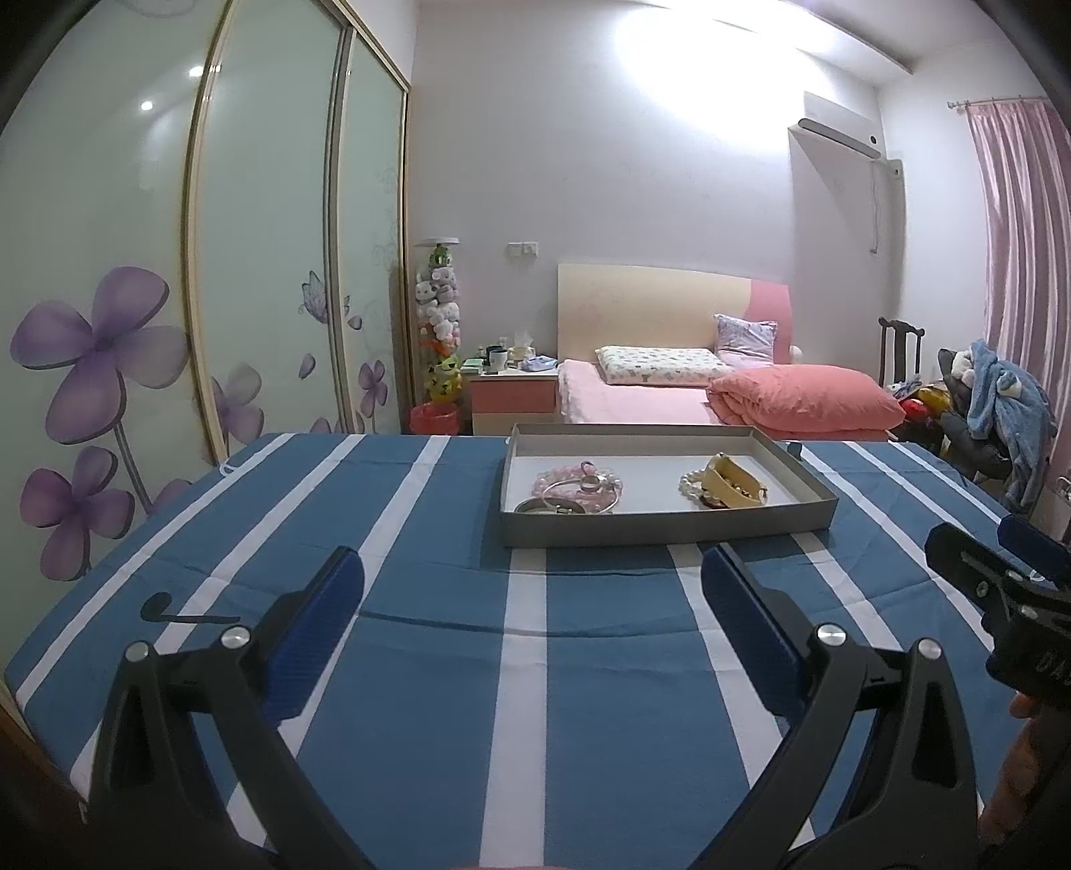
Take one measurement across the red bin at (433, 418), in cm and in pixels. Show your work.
Physical span: about 26.2 cm
Edges: (409, 418), (459, 418)
Span in the image = 459 - 409 = 50 px
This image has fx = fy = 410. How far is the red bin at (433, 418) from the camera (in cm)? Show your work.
Distance = focal length * physical span / span in the image = 410 * 26.2 / 50 = 214.8 cm
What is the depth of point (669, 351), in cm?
212.3
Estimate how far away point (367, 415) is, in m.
1.789
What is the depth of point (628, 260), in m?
2.161
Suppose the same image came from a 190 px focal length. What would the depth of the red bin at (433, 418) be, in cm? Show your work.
Distance = focal length * physical span / span in the image = 190 * 26.2 / 50 = 99.6 cm
